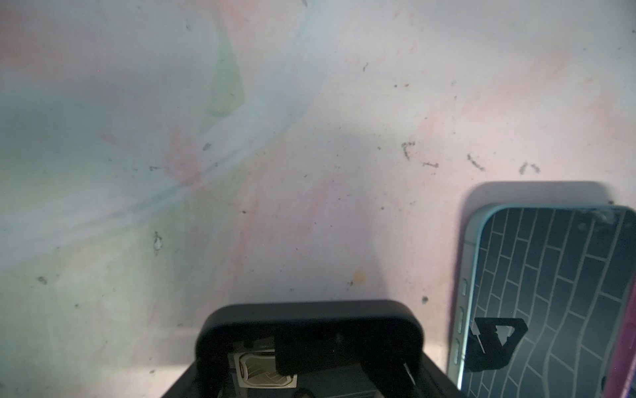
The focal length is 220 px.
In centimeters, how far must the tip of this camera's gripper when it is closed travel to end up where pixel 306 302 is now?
1.7

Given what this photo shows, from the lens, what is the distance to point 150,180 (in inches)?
3.41

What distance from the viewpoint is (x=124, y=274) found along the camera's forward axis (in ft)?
0.297

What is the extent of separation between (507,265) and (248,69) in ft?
0.417

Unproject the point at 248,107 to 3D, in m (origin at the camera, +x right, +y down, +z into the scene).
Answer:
(-0.023, -0.039, 0.086)

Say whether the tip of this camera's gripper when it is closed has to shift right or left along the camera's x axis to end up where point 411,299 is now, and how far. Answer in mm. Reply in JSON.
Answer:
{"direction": "right", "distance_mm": 46}

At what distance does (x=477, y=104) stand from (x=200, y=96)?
11.0 cm

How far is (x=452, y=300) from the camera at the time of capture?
101mm

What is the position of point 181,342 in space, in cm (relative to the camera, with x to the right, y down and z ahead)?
(-5.5, 4.9, 9.5)

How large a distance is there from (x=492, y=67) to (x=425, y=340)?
11.2cm

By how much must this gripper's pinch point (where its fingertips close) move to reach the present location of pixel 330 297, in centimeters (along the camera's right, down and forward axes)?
(1.0, -1.9, 0.3)

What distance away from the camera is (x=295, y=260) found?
94mm

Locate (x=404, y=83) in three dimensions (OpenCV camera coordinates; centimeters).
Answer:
(3.8, -5.0, 8.8)

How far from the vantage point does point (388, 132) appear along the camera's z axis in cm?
9.0

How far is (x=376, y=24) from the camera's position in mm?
85

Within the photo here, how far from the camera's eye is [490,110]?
92 mm

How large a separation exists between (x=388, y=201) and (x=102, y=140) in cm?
11.3

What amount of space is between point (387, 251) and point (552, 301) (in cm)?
7.5

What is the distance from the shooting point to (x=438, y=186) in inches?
3.71

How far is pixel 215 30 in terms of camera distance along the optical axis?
8.2cm

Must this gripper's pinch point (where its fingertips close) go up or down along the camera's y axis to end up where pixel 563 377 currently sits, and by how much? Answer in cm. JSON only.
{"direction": "down", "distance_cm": 1.9}

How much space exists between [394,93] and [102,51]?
10.9 cm
